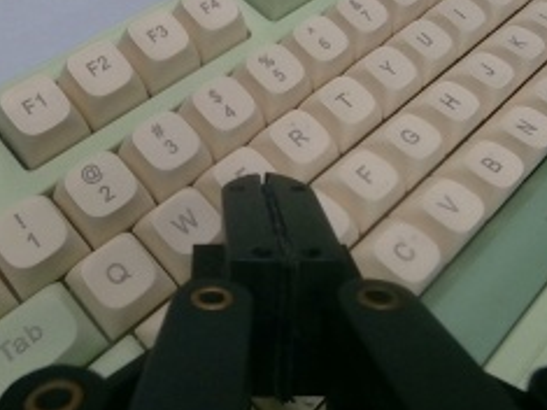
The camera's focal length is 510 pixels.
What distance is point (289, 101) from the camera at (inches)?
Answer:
5.4 inches
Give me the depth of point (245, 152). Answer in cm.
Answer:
12.5 centimeters
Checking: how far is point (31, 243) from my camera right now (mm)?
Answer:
102 millimeters
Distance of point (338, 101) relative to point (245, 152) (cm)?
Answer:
3.2 centimeters
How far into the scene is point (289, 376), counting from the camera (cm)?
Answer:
7.8 centimeters
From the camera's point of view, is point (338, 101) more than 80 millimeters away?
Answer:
yes
